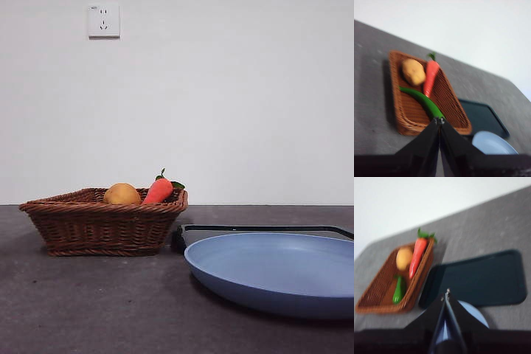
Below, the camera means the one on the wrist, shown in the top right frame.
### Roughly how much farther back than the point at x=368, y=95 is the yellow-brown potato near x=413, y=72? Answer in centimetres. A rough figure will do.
7

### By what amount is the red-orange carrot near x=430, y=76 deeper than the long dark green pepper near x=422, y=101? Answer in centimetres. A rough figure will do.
7

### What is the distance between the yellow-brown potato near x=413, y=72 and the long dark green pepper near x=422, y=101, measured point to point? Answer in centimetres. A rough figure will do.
9

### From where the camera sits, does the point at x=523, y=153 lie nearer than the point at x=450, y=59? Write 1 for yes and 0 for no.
1

